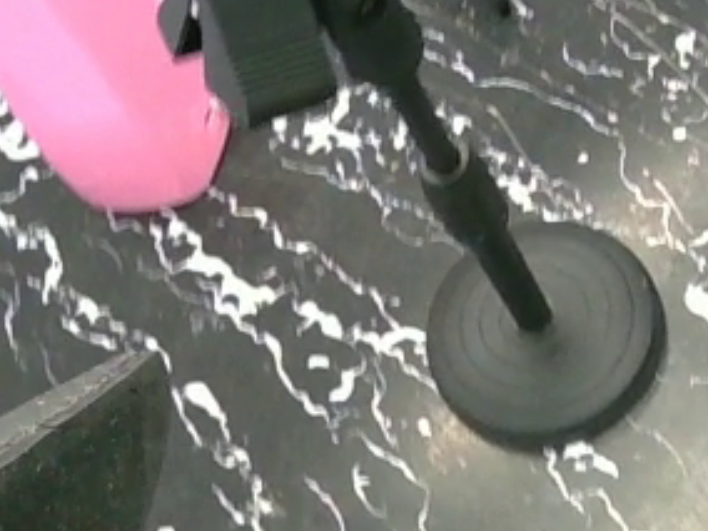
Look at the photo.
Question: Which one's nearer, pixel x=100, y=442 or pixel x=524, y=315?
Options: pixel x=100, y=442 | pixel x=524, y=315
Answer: pixel x=100, y=442

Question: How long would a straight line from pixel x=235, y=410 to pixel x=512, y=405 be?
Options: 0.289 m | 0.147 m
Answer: 0.147 m

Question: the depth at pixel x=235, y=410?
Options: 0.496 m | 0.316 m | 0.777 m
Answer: 0.496 m

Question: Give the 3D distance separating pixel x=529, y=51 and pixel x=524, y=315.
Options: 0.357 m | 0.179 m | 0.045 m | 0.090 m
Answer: 0.179 m

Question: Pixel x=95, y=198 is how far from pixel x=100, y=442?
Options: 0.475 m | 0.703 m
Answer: 0.475 m

